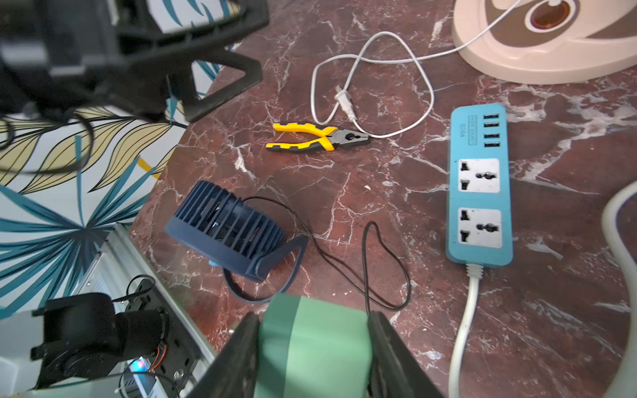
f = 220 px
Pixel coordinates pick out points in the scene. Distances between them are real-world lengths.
**The point at x=417, y=84 and the point at x=511, y=287: distance?**
Close to 25.6 centimetres.

**Checking: how far is the point at x=378, y=133 from the point at x=319, y=181?**
I'd say 10.5 centimetres.

**Estimate how far from the lens the point at x=248, y=229 is.**
Somewhere near 24.2 centimetres.

**In this image, which is closer: the point at x=511, y=287 or the point at x=319, y=181?**
The closer one is the point at x=511, y=287.

**The point at x=369, y=380 is how far from the point at x=446, y=304?**
Around 19.7 centimetres.

**What distance separates the point at x=446, y=304 from the camera?**
Somewhere near 23.1 centimetres.

**Work out how far the point at x=417, y=84 is from the camera's viewpoint.**
31.9 centimetres, roughly.

